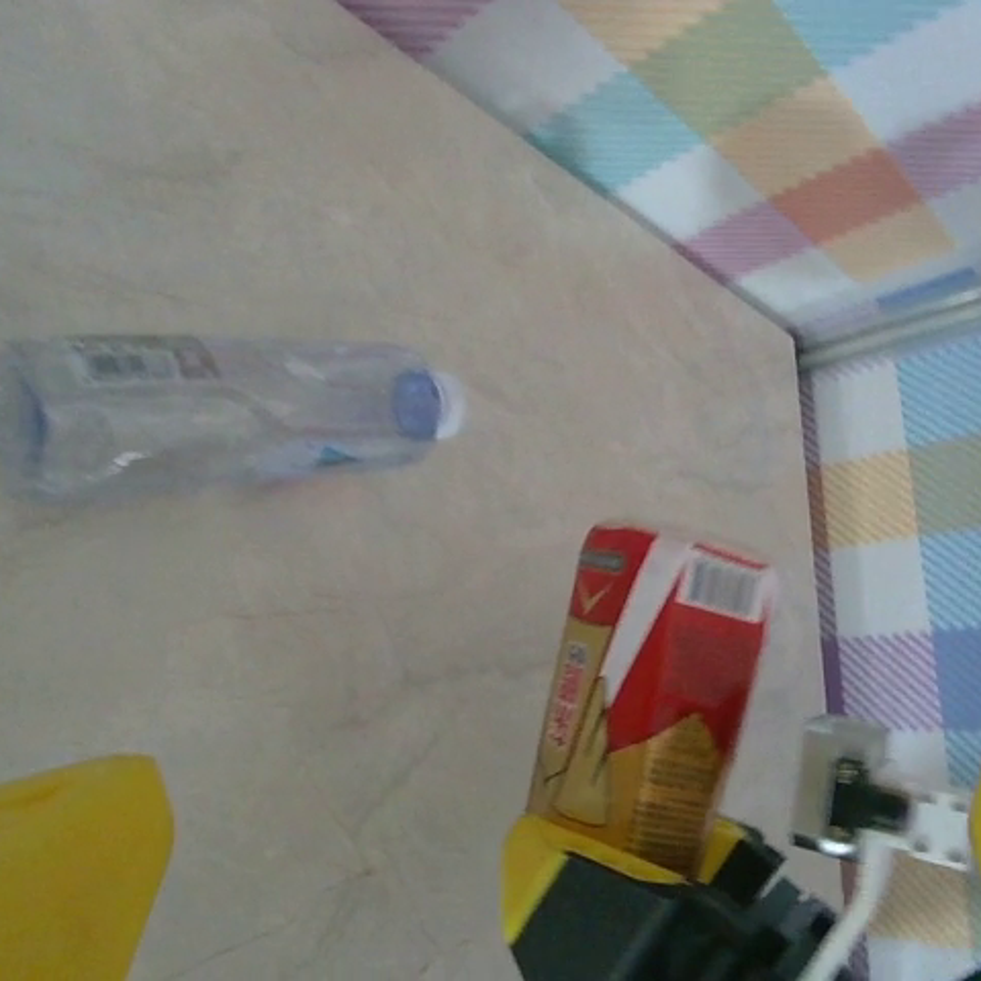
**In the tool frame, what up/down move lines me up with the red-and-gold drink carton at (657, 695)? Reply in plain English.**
For the arm to point straight at the red-and-gold drink carton at (657, 695), its up/down shift in the gripper frame is 106 millimeters down.

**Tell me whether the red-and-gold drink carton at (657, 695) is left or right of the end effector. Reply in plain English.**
Relative to the gripper, the red-and-gold drink carton at (657, 695) is on the right.

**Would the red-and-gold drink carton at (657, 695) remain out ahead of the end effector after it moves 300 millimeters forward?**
no

